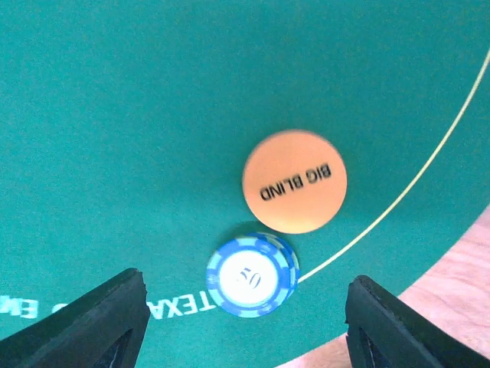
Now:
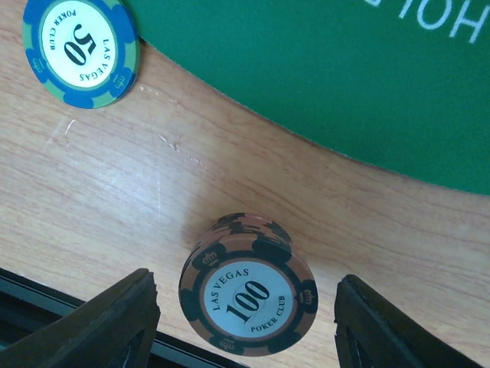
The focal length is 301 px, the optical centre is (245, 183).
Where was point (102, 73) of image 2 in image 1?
out of view
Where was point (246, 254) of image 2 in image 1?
moved
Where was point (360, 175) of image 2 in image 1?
out of view
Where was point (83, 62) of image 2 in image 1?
out of view
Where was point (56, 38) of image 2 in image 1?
out of view
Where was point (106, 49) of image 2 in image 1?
out of view
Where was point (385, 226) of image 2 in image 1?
out of view
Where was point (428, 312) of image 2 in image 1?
out of view
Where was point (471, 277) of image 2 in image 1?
out of view
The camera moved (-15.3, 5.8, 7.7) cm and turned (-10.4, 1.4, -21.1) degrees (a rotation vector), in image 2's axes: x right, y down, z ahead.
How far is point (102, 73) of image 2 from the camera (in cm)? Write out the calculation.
Match in image 1: out of view, so can't triangulate
Depth by eye ≈ 9.8 cm
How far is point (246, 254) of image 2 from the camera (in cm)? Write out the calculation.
Match in image 1: it moved, so can't triangulate
Depth by eye ≈ 8.3 cm
